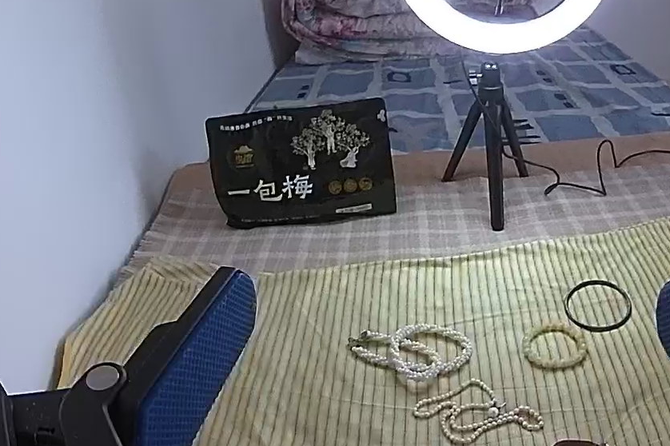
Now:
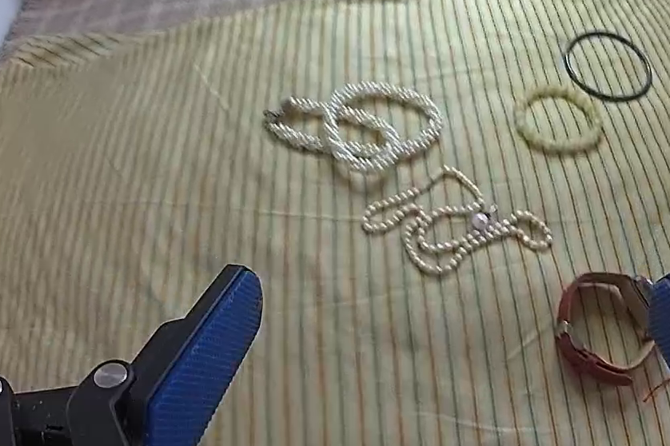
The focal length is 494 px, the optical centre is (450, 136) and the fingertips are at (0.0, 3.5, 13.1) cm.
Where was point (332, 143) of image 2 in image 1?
[395, 361]
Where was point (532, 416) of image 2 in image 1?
out of view
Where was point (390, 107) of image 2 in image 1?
[436, 340]
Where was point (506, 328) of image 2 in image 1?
out of view
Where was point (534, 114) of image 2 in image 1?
[537, 343]
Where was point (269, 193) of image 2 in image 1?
[349, 389]
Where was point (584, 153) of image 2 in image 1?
[572, 367]
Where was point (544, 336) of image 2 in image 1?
out of view
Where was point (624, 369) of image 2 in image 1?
out of view
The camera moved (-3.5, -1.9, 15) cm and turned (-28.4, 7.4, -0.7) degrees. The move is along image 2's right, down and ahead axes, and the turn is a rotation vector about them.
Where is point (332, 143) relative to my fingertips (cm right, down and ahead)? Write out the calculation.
Same point in image 1: (395, 361)
Lens distortion: too large to triangulate
Estimated depth ~ 28.9 cm
Right of the camera ~ -7.1 cm
Down from the camera ~ 0.4 cm
From the fingertips = (right, down, depth) - fingertips = (-7.1, 0.4, 28.9) - (0.0, 3.5, 13.1) = (-7.1, -3.1, 15.8) cm
Between the fingers? no
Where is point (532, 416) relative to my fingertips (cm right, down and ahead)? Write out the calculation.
Same point in image 1: out of view, so can't triangulate
Estimated depth ~ 21.4 cm
Right of the camera ~ 4.0 cm
Down from the camera ~ 13.9 cm
From the fingertips = (right, down, depth) - fingertips = (4.0, 13.9, 21.4) - (0.0, 3.5, 13.1) = (4.0, 10.4, 8.3) cm
Between the fingers? no
